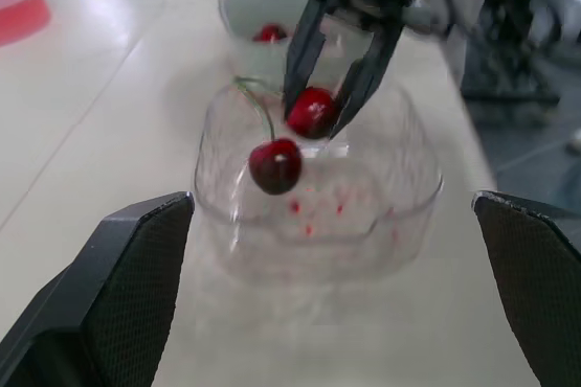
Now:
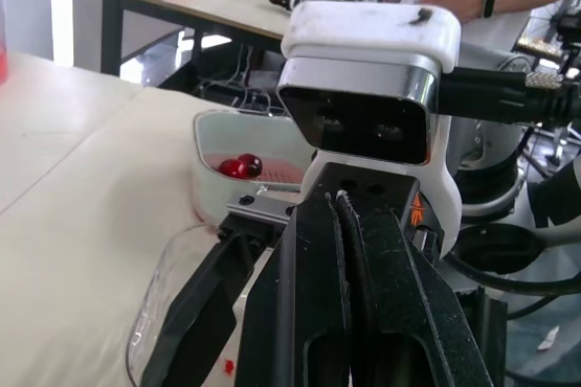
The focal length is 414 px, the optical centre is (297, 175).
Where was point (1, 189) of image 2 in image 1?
[72, 104]
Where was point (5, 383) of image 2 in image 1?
hidden
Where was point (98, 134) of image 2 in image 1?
[142, 44]
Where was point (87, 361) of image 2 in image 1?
hidden
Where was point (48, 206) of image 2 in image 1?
[113, 109]
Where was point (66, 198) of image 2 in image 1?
[126, 100]
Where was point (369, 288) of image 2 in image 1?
on the gripper
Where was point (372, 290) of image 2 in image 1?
on the gripper
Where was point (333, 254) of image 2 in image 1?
on the gripper
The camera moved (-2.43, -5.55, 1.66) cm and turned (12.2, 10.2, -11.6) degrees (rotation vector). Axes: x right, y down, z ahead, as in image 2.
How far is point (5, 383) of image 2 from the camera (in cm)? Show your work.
Match in image 1: hidden, so can't triangulate
Depth ≈ 24.5 cm
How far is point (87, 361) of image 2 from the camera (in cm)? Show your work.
Match in image 1: hidden, so can't triangulate
Depth ≈ 26.7 cm
